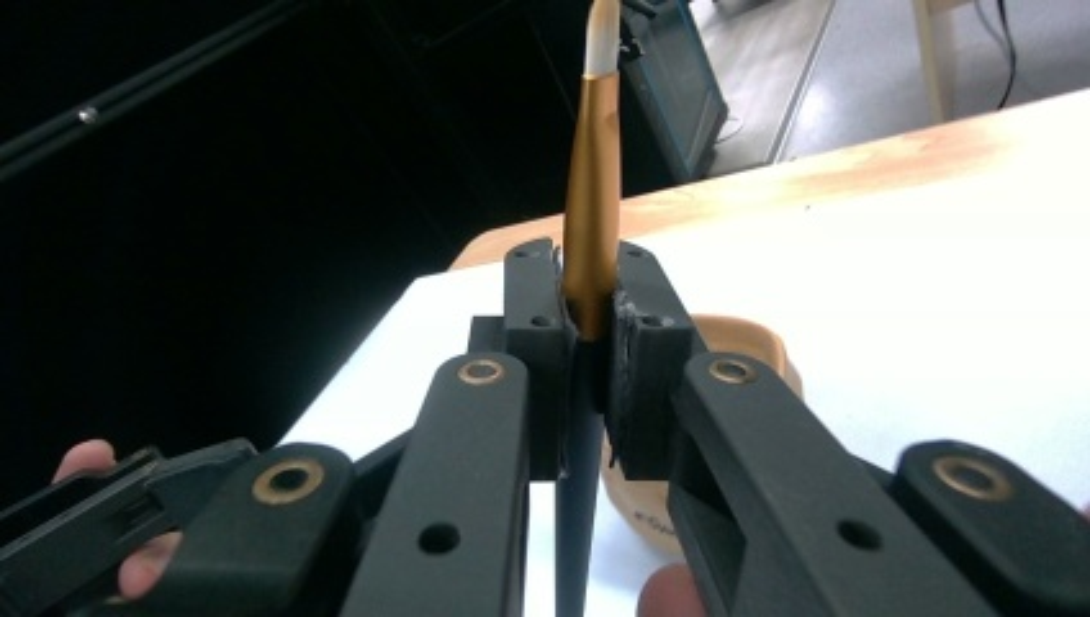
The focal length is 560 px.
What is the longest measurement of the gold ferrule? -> 42 millimeters
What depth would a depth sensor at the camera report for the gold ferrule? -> 92 millimeters
